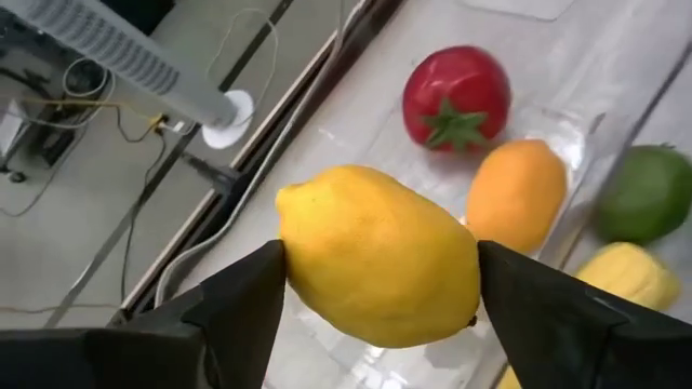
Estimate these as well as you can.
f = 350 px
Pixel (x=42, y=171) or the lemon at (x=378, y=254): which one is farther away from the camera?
pixel (x=42, y=171)
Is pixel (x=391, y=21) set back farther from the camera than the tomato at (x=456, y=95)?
yes
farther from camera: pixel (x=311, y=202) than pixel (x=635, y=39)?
no
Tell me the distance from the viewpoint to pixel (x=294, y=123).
326 mm
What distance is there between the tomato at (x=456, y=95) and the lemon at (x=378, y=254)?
146 mm
